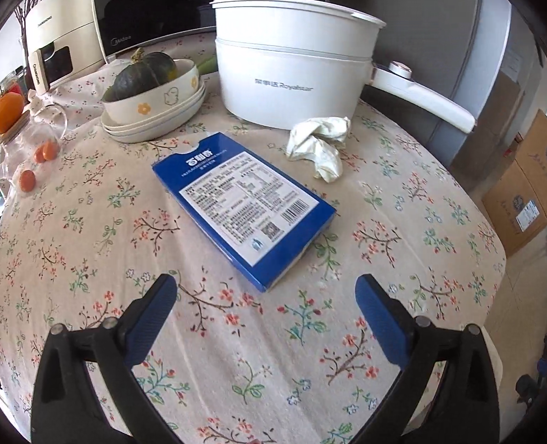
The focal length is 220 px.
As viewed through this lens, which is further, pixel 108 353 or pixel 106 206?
pixel 106 206

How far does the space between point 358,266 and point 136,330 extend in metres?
0.169

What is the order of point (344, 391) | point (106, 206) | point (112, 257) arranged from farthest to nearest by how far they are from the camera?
point (106, 206), point (112, 257), point (344, 391)

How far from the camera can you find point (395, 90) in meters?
0.231

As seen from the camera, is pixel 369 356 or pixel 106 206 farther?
pixel 106 206

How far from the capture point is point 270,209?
0.171 m

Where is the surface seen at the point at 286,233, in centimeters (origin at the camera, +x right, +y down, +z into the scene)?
(1.0, 0.8, 16.2)

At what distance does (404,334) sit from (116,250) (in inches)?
8.88

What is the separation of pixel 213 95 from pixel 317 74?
208 mm

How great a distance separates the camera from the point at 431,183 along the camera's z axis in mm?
245

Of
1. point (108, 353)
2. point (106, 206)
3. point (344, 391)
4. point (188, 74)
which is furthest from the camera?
point (188, 74)

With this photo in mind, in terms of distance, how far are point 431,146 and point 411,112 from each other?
0.092 meters

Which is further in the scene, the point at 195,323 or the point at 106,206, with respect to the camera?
the point at 106,206

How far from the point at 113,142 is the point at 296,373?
36.7cm

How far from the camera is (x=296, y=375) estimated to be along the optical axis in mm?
126

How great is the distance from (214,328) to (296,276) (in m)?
0.076

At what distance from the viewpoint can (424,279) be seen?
0.169 meters

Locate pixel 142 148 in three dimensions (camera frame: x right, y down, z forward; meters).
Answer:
(-0.172, -0.097, 0.236)

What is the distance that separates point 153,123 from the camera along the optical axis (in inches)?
8.68

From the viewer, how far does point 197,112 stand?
29.0cm

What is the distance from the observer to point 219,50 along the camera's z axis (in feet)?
0.680

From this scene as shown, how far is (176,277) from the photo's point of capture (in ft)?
0.533

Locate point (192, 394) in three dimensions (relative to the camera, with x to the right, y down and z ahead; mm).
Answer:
(-57, 127, 112)
